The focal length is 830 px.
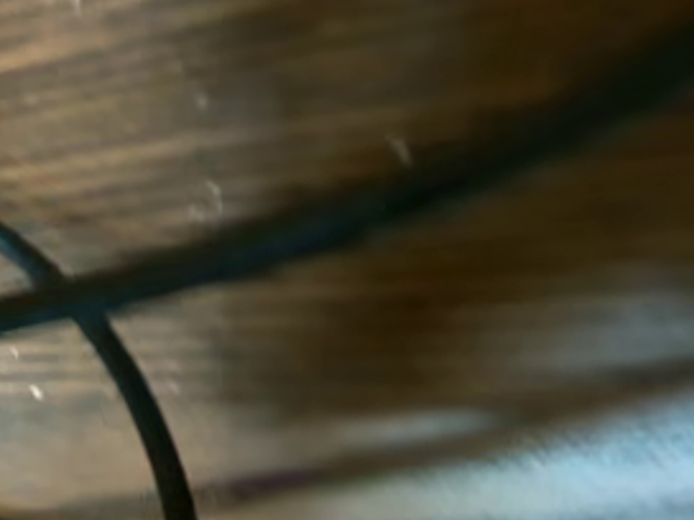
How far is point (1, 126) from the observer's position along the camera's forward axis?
98mm

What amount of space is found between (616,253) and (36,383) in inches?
3.18

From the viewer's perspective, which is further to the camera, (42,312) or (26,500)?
(26,500)

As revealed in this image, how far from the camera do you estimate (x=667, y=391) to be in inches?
3.54

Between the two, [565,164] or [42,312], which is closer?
[565,164]

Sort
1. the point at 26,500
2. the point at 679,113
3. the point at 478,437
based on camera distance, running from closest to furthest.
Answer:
the point at 679,113, the point at 478,437, the point at 26,500

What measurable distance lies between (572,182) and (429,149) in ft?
0.04

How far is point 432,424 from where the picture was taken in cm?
10.0

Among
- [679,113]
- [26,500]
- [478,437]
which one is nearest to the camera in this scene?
[679,113]

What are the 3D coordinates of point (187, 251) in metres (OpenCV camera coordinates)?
(-0.019, -0.001, 0.099)

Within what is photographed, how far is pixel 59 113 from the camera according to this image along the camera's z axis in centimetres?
9.4

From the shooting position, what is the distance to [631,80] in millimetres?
77

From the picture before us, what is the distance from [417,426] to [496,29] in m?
0.05

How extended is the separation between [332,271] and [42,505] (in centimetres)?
7.3

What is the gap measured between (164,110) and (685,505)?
2.80 inches

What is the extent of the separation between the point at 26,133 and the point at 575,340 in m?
0.07

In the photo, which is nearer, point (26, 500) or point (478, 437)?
point (478, 437)

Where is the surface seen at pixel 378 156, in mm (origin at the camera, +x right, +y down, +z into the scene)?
(3, -11, 86)

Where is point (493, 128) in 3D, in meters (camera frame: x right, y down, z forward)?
(0.014, -0.012, 0.082)

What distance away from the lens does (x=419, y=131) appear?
84 millimetres

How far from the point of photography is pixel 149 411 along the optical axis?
10.6cm

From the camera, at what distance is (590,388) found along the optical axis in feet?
0.30

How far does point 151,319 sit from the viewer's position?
105mm
